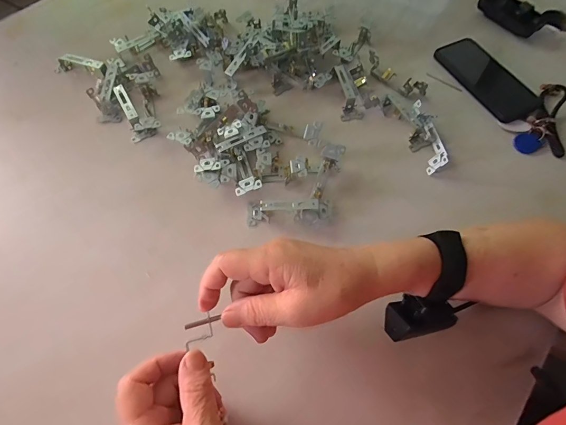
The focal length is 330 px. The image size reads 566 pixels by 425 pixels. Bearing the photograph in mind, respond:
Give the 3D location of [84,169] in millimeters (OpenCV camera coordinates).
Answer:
(-266, -58, 452)

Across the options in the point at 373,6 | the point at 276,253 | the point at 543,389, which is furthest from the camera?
the point at 373,6

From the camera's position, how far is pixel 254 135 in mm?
441

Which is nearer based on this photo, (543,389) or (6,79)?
(543,389)

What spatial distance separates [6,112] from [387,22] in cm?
58.9

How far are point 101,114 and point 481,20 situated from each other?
656mm

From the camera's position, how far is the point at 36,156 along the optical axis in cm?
46.0

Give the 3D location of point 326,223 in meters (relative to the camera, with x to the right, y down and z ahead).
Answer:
(0.053, 0.013, 0.407)

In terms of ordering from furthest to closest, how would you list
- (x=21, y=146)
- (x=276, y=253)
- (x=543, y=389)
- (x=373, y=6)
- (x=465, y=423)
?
(x=373, y=6) > (x=21, y=146) > (x=543, y=389) > (x=465, y=423) > (x=276, y=253)

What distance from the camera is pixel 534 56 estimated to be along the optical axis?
573 millimetres

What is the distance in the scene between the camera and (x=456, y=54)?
538mm

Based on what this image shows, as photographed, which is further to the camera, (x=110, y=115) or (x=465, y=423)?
(x=110, y=115)

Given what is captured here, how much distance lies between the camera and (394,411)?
32.4cm

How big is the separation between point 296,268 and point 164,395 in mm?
150

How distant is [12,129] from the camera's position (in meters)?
0.474

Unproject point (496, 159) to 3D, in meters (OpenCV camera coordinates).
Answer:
(0.302, -0.075, 0.466)

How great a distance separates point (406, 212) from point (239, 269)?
10.43 inches

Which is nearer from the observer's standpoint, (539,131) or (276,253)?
(276,253)

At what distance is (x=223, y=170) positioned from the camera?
16.45 inches

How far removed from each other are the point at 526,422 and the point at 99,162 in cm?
63.5

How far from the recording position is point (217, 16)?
0.559 meters

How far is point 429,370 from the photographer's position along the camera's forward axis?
0.337 m

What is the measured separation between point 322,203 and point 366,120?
0.524 feet
